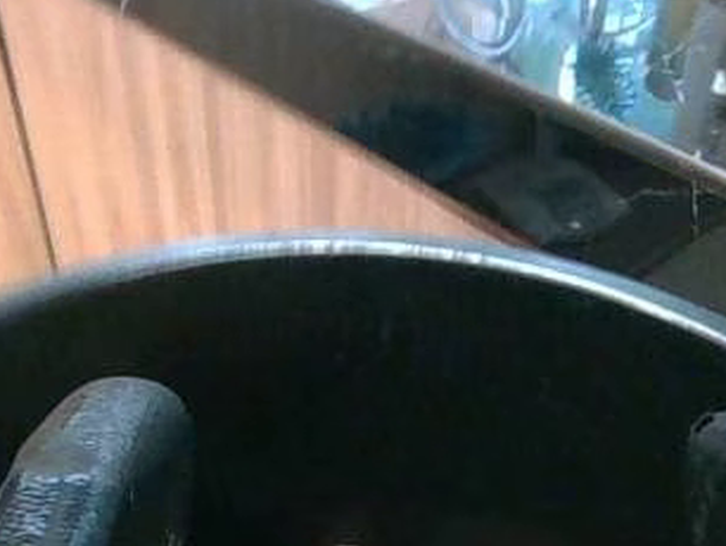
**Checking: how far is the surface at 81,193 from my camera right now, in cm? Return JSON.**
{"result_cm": 127.6}

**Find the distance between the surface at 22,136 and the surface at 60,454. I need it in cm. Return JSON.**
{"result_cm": 140.0}

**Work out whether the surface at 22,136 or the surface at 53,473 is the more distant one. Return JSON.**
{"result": "surface at 22,136"}

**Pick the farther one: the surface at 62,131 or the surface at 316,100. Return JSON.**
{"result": "surface at 62,131"}

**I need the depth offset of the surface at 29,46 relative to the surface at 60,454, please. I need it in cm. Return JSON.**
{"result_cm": 111.5}

